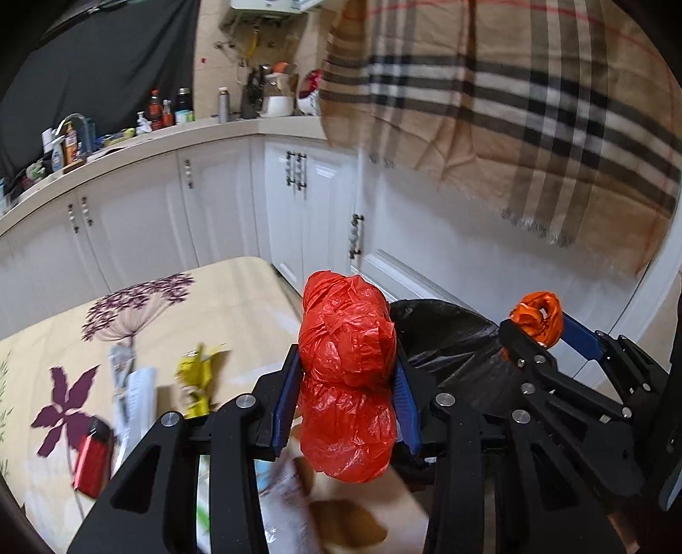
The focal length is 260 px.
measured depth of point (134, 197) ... 682 millimeters
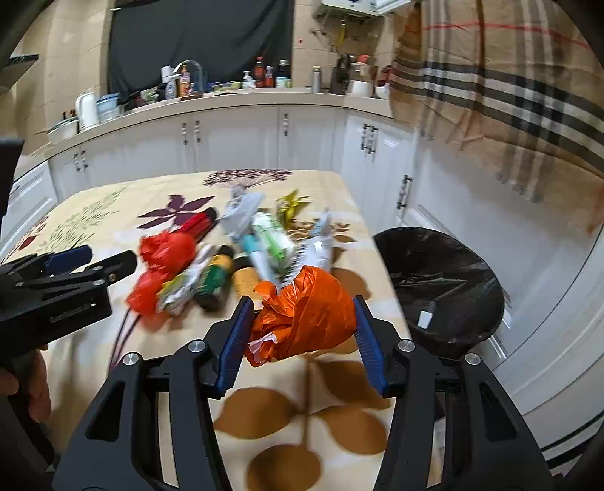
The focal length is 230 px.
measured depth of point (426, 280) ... 429 millimeters
